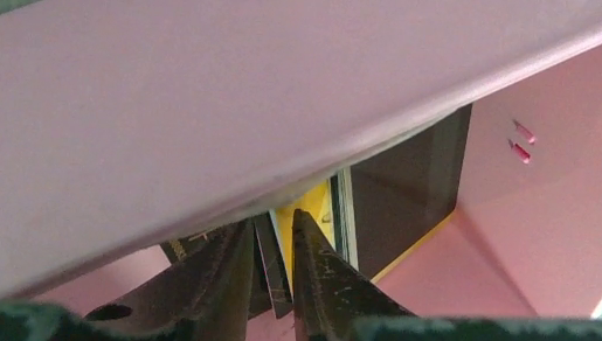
distance from the pink box wall near [208, 87] to pixel [422, 118]:
33mm
pixel [497, 312] depth estimate:
195mm
camera depth of the pink box wall near [208, 87]:
78mm
measured depth of pixel [351, 125]:
70mm
pixel [519, 189] to pixel [497, 312] straight line:
54mm
pixel [451, 273] or pixel [406, 89] in front:
Pixel [406, 89]
further back: pixel [422, 118] or pixel [519, 189]:
Pixel [519, 189]
